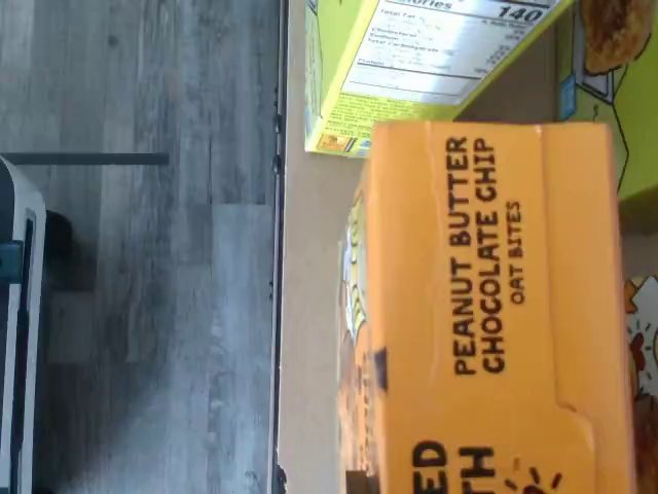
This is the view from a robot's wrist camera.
Is the surface at 117,47 more distant from the camera than 680 mm? Format: JSON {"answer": true}
Is the surface at 114,236 more distant from the camera than 2000 mm? Format: JSON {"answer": false}
Is the surface at 239,29 more distant from the camera than 2000 mm? Format: JSON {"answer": false}
Is the surface at 87,67 more distant from the camera than 740 mm? Format: JSON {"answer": true}
Is the surface at 56,233 more distant from the camera than 1900 mm? Format: JSON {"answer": false}
Is the surface at 96,274 more distant from the camera than 2000 mm? Format: JSON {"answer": false}
What is the Euclidean distance between the surface at 114,236 and the surface at 117,47? Give it in millimeters. Format: JSON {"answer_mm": 311}
